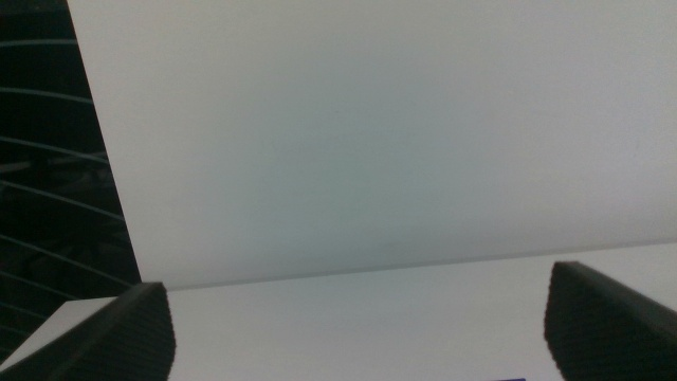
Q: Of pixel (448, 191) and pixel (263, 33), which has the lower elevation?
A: pixel (448, 191)
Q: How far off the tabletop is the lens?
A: ~30.1 centimetres
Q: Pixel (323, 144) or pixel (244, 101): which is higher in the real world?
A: pixel (244, 101)
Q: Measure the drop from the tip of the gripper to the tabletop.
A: ~23.5 centimetres
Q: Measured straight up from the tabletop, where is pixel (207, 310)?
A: ~0.0 centimetres
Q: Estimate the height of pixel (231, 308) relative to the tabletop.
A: ~0.0 centimetres
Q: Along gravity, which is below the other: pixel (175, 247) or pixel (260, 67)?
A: pixel (175, 247)
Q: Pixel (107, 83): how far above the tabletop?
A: ~26.8 centimetres
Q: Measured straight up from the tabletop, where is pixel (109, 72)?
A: ~27.9 centimetres
